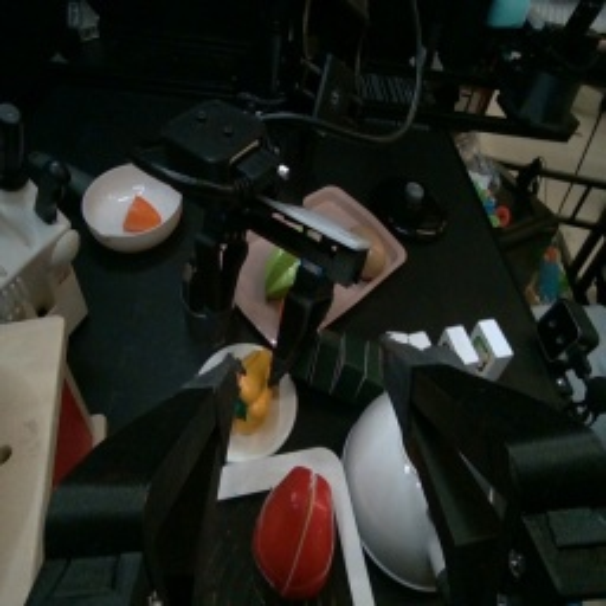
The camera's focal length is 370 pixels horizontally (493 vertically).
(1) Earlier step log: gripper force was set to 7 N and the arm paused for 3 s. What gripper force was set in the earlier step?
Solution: 7 N
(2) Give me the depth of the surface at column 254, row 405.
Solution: 34.7 cm
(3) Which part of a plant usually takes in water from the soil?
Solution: The roots
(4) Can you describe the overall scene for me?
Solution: A dark table holds several dishes and trays with what look like toy fruits and vegetables in red, yellow, green and orange. Black gripper jaws reach in from the bottom of the view, and another black mechanical arm extends over the middle of the table. Small boxes, cables and other equipment sit around them.
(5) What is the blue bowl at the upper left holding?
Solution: The bowl at the upper left is white, not blue, and it holds an orange piece.
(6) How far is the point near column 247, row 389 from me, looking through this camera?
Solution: 34.5 cm
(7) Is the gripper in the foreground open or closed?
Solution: The gripper is open, with a wide gap between its jaws.
